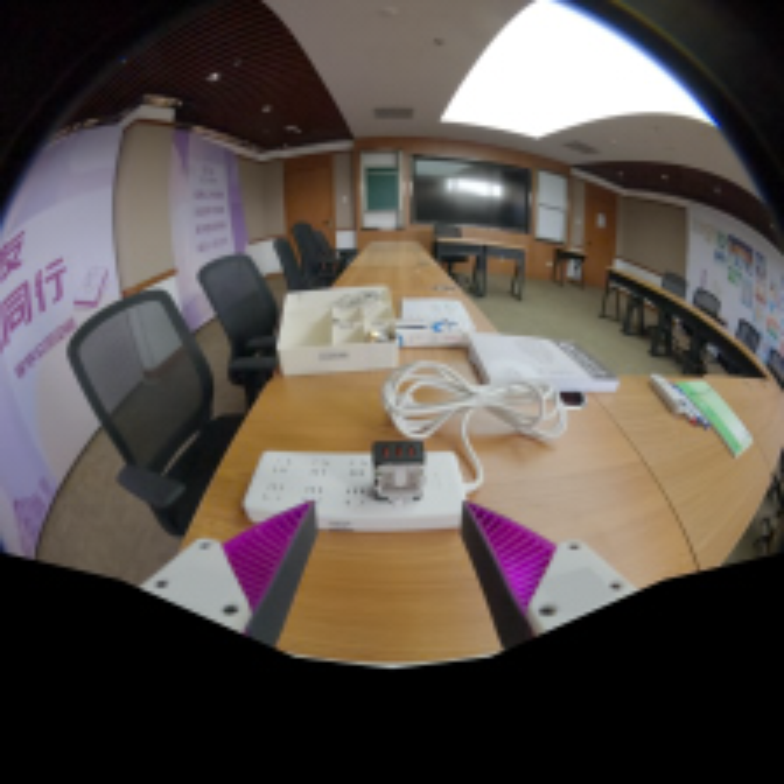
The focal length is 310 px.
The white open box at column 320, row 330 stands 0.105 m high.
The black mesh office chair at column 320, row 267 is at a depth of 2.421 m.
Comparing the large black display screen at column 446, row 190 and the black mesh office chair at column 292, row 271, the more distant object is the large black display screen.
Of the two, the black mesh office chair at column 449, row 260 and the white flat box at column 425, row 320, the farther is the black mesh office chair.
